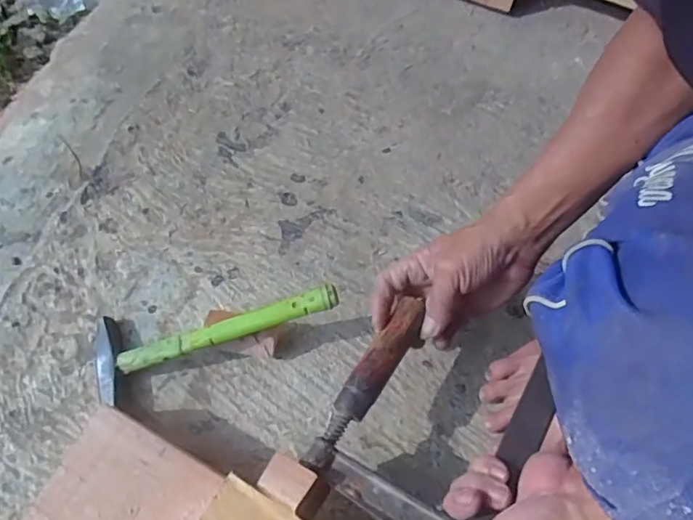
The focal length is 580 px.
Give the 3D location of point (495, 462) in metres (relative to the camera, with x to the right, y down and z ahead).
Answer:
(0.111, 0.151, 0.437)

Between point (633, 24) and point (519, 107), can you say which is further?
point (519, 107)

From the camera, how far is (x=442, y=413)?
1.834 feet

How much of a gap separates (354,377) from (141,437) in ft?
0.60

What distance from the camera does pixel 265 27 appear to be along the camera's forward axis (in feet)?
2.46

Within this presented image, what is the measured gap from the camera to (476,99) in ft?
2.36

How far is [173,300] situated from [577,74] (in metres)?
0.56

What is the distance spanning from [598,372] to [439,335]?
287mm

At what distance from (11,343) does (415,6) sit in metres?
0.64

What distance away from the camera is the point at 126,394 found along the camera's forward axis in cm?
54.8

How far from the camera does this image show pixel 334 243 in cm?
62.9

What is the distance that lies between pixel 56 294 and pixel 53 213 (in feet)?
0.31

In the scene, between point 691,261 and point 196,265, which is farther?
point 196,265

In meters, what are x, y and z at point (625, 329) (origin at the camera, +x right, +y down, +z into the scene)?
(0.099, 0.025, 0.208)

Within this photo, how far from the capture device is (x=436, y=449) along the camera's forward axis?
54.4 cm

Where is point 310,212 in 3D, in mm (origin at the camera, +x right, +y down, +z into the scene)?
(-40, -53, 644)

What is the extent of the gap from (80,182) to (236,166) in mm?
173

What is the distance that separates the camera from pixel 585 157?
46.6cm

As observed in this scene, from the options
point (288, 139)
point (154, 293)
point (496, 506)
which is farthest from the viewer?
point (288, 139)

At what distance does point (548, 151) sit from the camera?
0.48 meters

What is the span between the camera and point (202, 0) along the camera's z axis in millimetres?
774

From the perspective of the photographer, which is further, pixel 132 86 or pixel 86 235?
pixel 132 86

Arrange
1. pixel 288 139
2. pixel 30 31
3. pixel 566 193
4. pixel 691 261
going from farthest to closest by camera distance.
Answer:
pixel 30 31 → pixel 288 139 → pixel 566 193 → pixel 691 261
